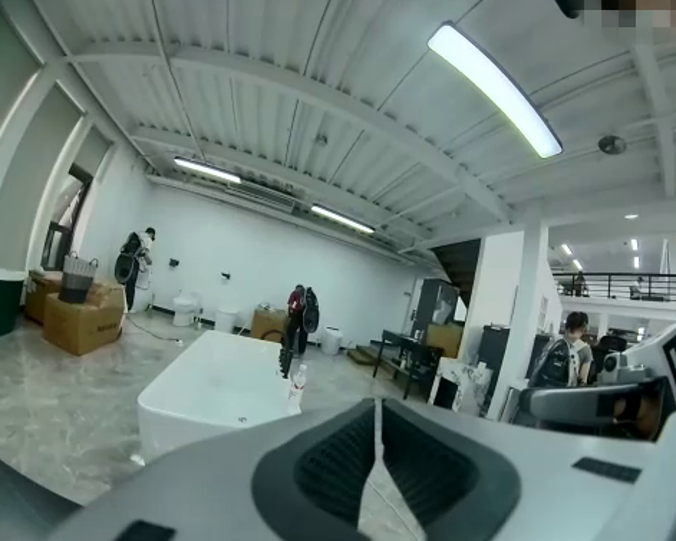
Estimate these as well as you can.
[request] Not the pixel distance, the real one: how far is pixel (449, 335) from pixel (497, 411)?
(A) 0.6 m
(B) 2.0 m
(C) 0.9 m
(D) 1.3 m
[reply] (D)
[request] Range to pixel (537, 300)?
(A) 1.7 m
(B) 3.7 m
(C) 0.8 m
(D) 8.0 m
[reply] (A)
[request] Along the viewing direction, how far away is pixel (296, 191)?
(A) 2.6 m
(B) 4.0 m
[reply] (B)
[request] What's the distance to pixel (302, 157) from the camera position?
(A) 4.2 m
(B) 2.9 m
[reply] (B)
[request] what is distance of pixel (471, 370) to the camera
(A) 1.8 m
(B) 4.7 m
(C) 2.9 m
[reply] (A)
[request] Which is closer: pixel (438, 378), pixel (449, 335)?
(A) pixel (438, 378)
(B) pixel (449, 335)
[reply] (A)
